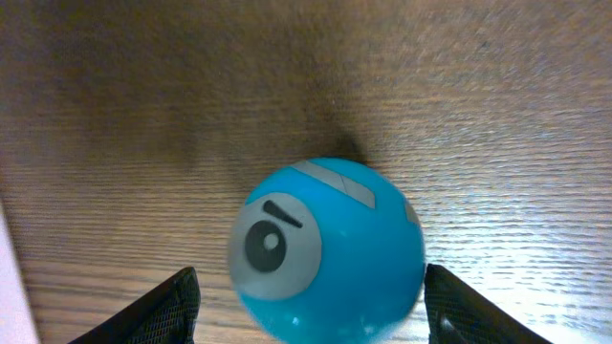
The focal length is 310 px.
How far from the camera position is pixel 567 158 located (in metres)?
0.112

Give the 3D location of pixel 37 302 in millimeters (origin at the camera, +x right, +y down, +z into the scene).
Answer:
(-142, 71, 165)

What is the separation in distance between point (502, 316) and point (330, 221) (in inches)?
1.59

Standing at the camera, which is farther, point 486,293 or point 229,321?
point 229,321

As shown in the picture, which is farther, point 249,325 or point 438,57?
point 249,325

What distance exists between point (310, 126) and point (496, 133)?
0.069 metres

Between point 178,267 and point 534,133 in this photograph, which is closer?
point 534,133

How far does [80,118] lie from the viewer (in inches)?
5.41

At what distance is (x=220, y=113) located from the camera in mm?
127

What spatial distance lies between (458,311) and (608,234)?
0.089 metres

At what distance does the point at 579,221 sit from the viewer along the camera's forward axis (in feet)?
0.379

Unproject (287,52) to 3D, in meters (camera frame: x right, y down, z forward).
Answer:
(-0.006, -0.045, 0.118)

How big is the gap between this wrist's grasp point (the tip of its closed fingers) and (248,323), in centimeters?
7.0

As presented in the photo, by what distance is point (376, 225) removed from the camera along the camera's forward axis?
0.077m

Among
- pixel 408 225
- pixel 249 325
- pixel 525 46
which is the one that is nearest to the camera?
pixel 408 225

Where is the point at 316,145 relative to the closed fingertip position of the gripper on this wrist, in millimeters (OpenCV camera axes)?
(6, -45, 30)

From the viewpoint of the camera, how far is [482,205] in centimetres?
12.0

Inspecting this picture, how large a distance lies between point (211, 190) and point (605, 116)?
0.150 m

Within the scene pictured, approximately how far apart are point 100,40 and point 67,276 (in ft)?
0.390

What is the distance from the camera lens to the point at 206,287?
0.481ft

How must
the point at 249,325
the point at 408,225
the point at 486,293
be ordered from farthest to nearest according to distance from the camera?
1. the point at 249,325
2. the point at 486,293
3. the point at 408,225

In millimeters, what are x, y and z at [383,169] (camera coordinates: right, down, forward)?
(32, 0, 123)

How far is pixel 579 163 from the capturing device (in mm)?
111

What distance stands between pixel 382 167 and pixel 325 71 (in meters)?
0.043

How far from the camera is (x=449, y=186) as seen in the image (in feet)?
0.394

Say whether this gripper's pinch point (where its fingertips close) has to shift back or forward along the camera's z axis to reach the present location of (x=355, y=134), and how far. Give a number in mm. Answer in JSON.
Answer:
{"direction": "forward", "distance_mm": 26}

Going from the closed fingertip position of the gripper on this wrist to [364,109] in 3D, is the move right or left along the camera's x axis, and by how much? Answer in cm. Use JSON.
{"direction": "right", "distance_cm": 2.4}
